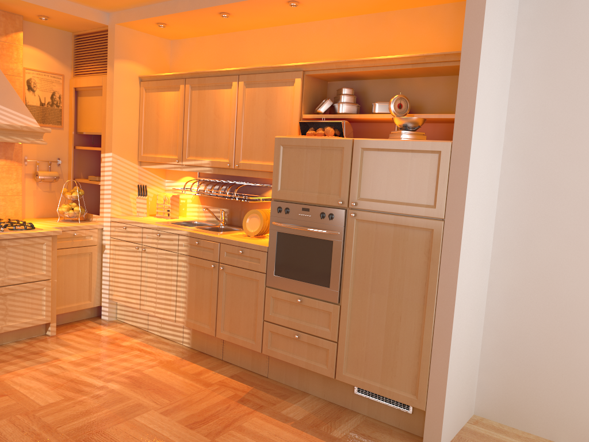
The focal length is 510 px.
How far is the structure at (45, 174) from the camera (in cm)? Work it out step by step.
Edges: (25, 163), (61, 163)
True size ≈ 33.0 cm
Apparent size = 61 - 25 = 36 px
Distance = focal length * true size / apparent size = 510 * 33.0 / 36 = 467.5 cm
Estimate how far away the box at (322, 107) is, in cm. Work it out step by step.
Edges: (316, 113), (330, 99)
True size ≈ 14.4 cm
Apparent size = sqrt((330 - 316)^2 + (113 - 99)^2) = 20 px
Distance = focal length * true size / apparent size = 510 * 14.4 / 20 = 367.2 cm
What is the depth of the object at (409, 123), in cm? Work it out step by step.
Edges: (392, 118), (425, 121)
True size ≈ 19.1 cm
Apparent size = sqrt((425 - 392)^2 + (121 - 118)^2) = 33 px
Distance = focal length * true size / apparent size = 510 * 19.1 / 33 = 295.2 cm
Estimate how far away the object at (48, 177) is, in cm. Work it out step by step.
Edges: (35, 176), (59, 176)
True size ≈ 22.1 cm
Apparent size = 59 - 35 = 24 px
Distance = focal length * true size / apparent size = 510 * 22.1 / 24 = 469.6 cm
